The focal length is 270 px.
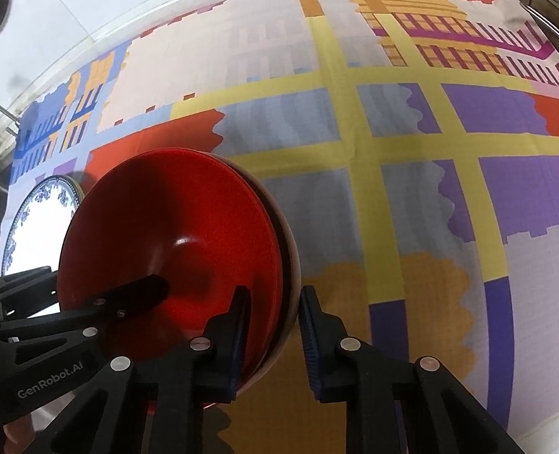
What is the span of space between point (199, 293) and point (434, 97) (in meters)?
0.248

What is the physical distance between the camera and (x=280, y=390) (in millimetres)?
151

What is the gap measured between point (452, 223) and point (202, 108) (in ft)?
0.781

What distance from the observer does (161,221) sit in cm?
15.0

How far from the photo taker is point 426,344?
0.142 m

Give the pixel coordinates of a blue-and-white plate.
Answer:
(40, 222)

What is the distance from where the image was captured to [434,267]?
0.510ft

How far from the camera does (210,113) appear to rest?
0.755ft

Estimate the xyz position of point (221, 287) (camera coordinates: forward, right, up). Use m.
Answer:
(0.151, -0.034, -0.035)

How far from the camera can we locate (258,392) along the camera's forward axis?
6.04 inches

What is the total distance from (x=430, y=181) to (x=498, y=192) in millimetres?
63

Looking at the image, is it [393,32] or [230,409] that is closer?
[230,409]

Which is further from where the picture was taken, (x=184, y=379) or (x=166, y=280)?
(x=166, y=280)

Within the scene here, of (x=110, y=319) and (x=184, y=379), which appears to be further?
(x=110, y=319)

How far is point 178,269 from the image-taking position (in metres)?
0.156

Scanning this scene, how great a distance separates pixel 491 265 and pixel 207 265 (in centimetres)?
19.3

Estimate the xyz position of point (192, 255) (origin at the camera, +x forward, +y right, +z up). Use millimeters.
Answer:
(156, -53, -17)

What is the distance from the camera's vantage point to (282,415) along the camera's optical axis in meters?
0.146
